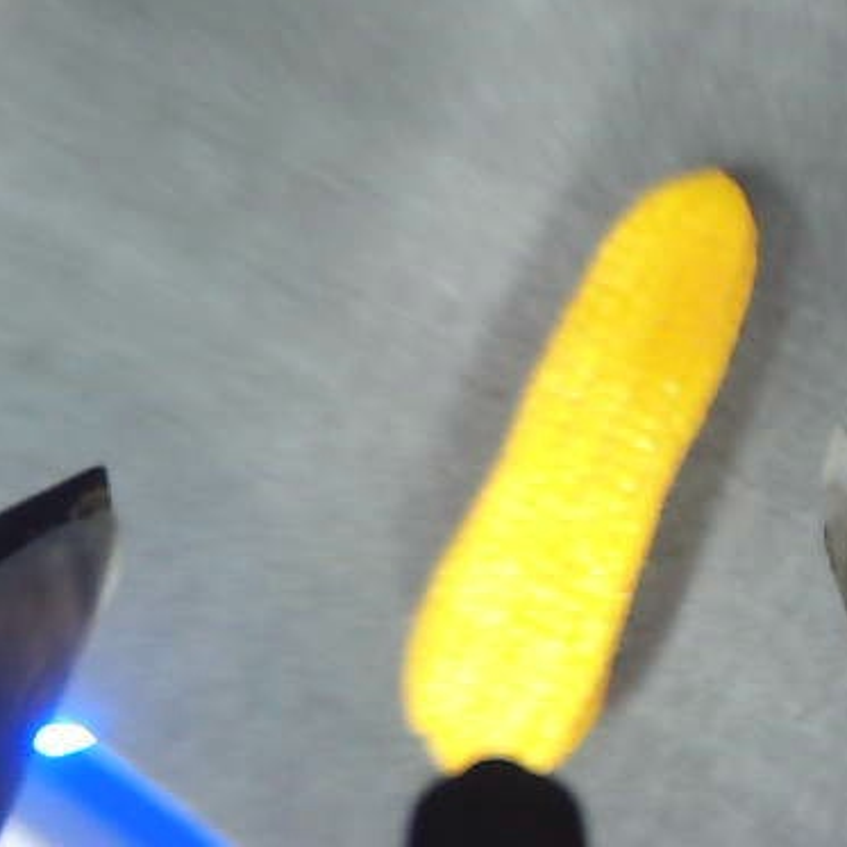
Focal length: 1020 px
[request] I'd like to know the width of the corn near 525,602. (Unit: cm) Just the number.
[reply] 3.5
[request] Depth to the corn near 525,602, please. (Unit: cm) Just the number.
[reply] 20.3
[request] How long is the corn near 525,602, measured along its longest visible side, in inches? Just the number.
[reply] 5.2
